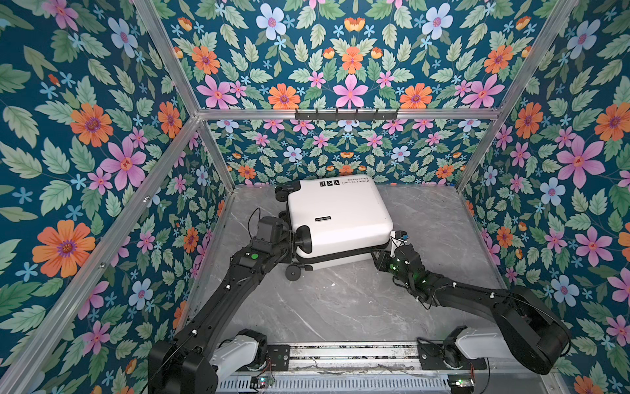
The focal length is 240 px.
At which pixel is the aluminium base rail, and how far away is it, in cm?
(326, 357), 76.1 cm
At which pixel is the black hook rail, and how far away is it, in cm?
(316, 116), 93.3 cm
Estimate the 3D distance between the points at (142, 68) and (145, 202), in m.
0.394
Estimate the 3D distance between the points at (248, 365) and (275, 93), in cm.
90.0
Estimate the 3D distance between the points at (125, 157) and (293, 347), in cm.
74.5
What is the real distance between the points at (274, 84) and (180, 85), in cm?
32.5
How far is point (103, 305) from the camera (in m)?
0.591
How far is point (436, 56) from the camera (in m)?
0.805
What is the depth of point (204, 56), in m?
0.799
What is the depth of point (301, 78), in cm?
85.2
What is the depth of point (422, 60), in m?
0.810
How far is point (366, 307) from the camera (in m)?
0.856
